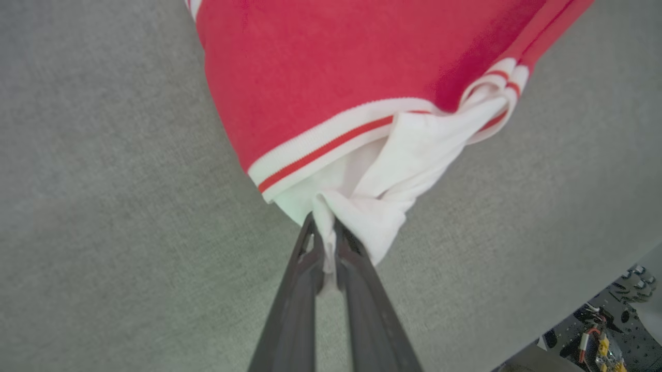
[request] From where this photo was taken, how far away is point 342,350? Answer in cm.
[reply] 15.8
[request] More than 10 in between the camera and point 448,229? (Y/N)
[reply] N.
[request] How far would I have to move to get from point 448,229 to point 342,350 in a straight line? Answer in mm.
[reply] 104
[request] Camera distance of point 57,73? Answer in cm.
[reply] 14.4
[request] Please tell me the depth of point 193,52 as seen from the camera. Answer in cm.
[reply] 15.1
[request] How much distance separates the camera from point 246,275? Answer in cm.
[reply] 14.7
